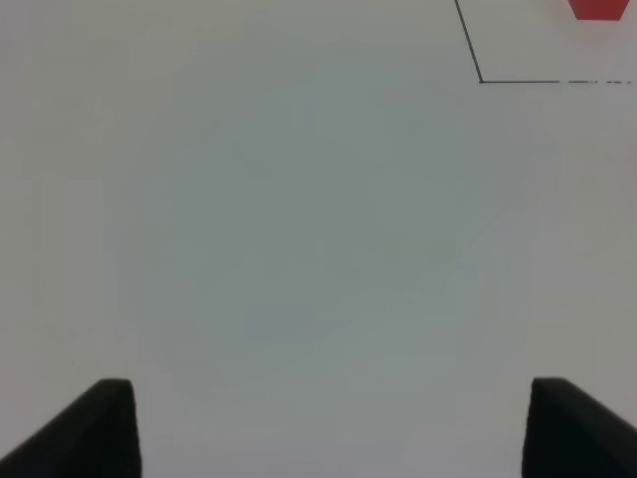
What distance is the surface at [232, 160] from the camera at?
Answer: roughly 18.4 inches
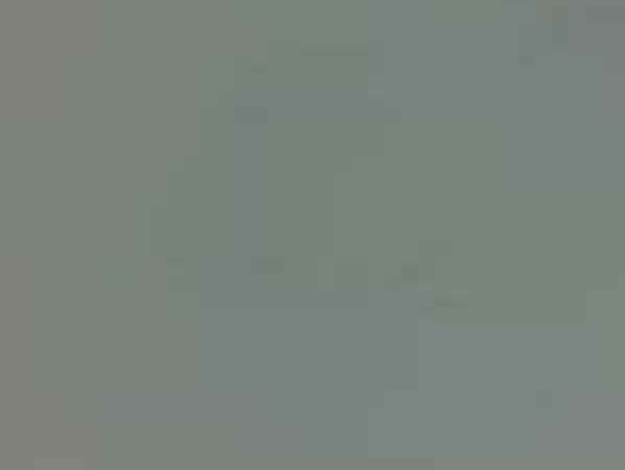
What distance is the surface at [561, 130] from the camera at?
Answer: roughly 18.2 inches
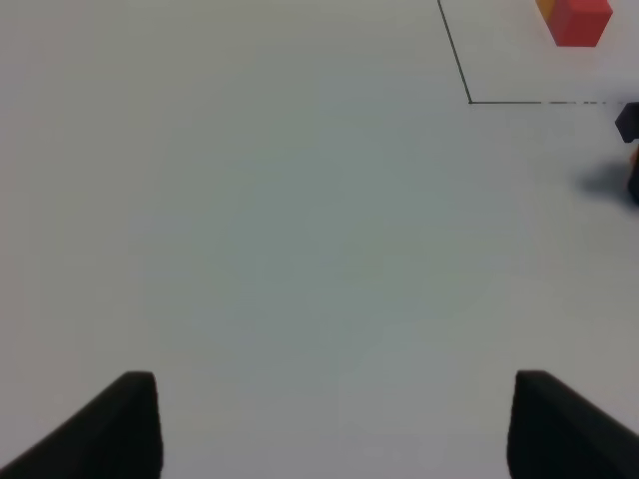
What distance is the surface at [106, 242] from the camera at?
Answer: roughly 16.3 inches
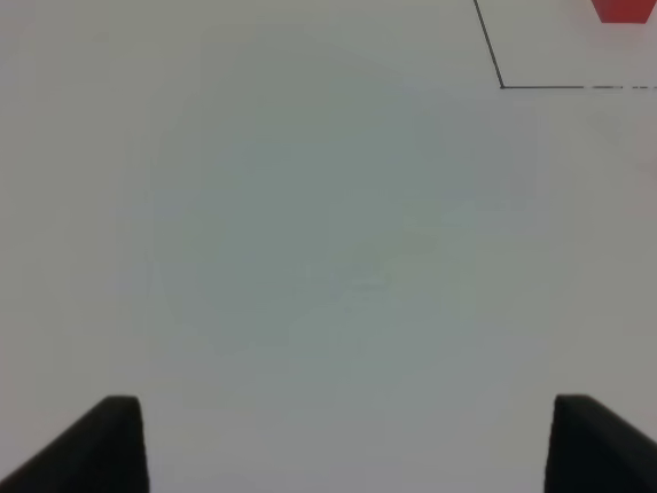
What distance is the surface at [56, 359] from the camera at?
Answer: roughly 14.5 inches
